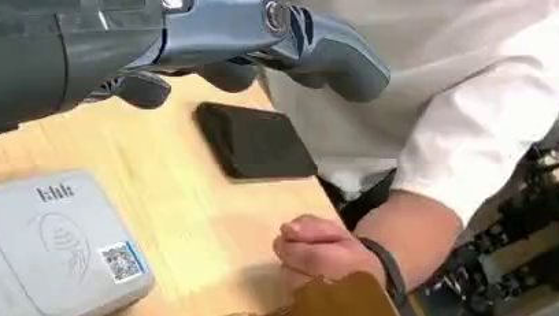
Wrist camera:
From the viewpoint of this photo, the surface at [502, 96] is 0.723 metres away.
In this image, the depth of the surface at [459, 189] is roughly 0.686 metres.
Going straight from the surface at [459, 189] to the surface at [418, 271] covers 0.128 metres.
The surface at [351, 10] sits 0.828 metres from the camera.
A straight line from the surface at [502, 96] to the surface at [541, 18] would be 0.102 metres long.
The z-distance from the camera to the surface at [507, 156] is 0.718 metres.
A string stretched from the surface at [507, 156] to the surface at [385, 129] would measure 0.199 metres.
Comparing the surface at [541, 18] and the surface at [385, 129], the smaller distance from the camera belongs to the surface at [541, 18].
